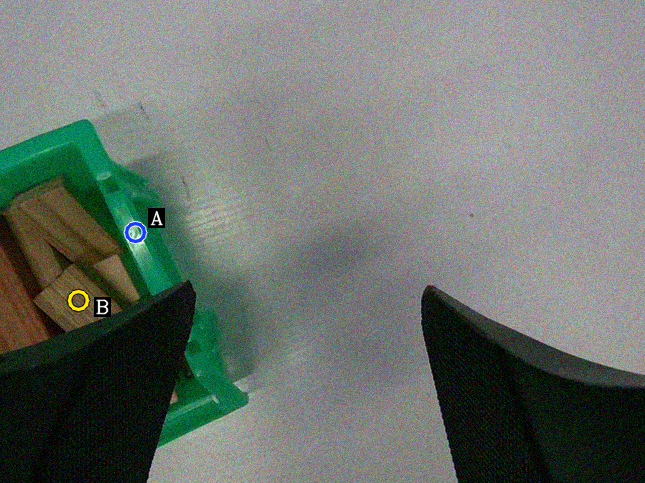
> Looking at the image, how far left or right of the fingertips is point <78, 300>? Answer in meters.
Left 0.128 m
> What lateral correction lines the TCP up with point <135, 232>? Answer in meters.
Left 0.089 m
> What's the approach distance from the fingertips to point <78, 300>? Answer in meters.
0.030 m
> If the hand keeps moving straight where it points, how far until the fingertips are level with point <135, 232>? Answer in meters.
0.049 m
